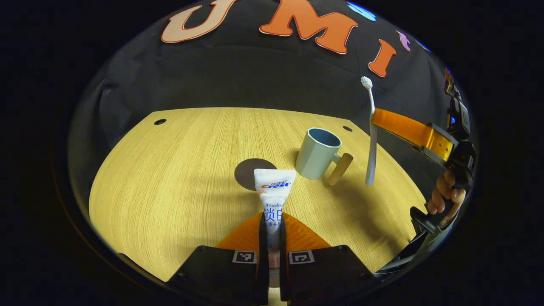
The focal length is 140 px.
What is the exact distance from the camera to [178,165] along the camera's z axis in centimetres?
29.7

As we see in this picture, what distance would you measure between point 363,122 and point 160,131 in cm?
120.6

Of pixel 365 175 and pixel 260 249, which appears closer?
pixel 260 249

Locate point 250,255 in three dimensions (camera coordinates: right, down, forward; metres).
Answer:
(-0.013, 0.071, 0.060)

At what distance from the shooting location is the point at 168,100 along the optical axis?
0.530m

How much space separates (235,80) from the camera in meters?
0.544

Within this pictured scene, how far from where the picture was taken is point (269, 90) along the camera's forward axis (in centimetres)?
62.4

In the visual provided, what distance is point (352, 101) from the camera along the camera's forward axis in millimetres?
699

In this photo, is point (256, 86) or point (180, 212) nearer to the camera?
point (180, 212)

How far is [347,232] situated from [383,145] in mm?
650

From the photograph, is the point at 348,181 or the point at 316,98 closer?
the point at 348,181

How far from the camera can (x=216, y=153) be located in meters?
0.366

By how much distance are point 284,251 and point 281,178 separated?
8.7 centimetres

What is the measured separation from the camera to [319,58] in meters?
0.463

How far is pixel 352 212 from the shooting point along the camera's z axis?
0.876 feet

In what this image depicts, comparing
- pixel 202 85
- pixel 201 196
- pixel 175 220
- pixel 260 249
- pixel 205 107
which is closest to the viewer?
pixel 260 249

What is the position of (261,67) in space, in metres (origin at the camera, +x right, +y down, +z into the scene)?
(-0.049, -0.470, 0.507)

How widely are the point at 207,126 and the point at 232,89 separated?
273 mm

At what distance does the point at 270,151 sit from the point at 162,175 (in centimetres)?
32.5

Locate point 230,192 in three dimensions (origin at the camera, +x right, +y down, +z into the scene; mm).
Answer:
(-89, 94, 272)

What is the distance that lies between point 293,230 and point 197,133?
0.469 metres

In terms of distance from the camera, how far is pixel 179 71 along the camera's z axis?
0.411 meters

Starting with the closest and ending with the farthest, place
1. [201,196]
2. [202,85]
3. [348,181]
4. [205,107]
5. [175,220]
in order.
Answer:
[175,220]
[201,196]
[348,181]
[202,85]
[205,107]
